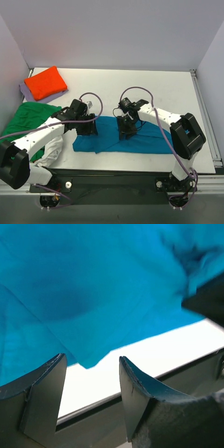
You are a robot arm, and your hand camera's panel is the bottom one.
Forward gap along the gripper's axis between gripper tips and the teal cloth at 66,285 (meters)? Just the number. 0.082
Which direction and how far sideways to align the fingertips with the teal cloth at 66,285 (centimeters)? left 2.9
